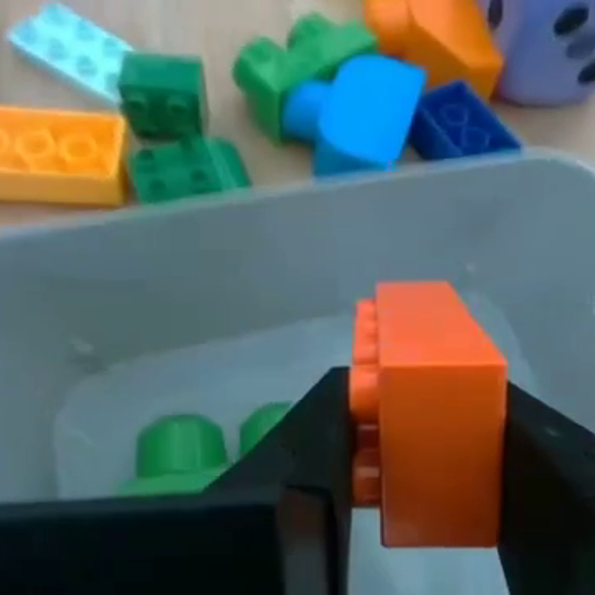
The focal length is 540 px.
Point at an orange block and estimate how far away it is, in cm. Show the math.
Location: (425, 397)
Edges: (351, 414), (506, 414)
Span in pixels = 506 - 351 = 155 px
Physical span ~ 2.4 cm
Distance = focal length * physical span / span in pixels = 540 * 2.4 / 155 = 8.4 cm
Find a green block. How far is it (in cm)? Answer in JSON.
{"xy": [189, 445], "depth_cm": 16.0}
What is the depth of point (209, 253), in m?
0.156
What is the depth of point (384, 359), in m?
0.082
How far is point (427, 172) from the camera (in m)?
0.155
